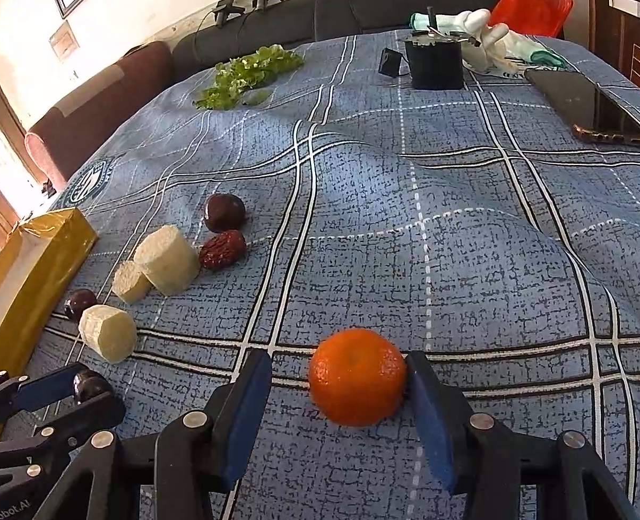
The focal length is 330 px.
The distance between the camera and the point at 151,23 comes out to 52.7 inches.
The distance between the camera and the point at 253,80 comes out to 16.1 inches.
The distance between the camera and the point at 161,389 comes out to 5.6 inches.
The distance between the camera and the point at 314,80 comes out to 14.6 inches.
The distance between the camera and the point at 535,363 comes out to 4.0 inches.
The distance between the camera and the point at 503,170 comes out to 6.8 inches.
